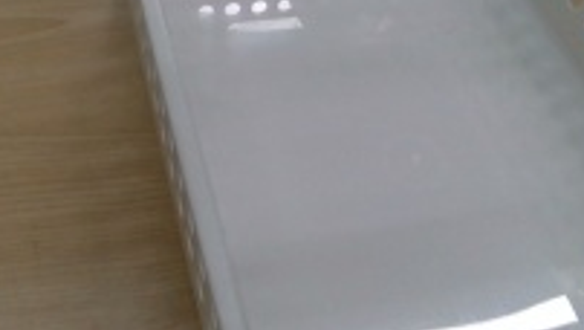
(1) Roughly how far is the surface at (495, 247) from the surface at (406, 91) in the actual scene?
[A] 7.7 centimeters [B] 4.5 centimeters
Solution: [A] 7.7 centimeters
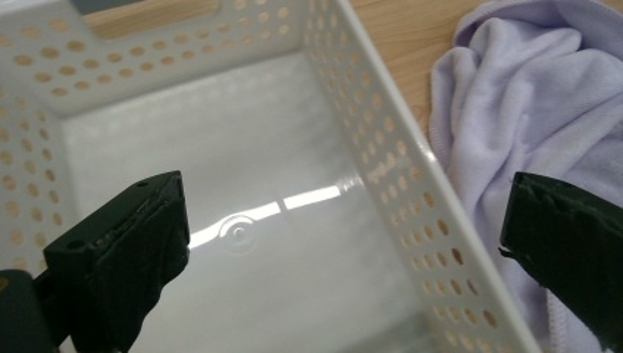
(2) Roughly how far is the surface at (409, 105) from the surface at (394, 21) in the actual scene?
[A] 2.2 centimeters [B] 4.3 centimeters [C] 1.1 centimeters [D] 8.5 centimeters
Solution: [D] 8.5 centimeters
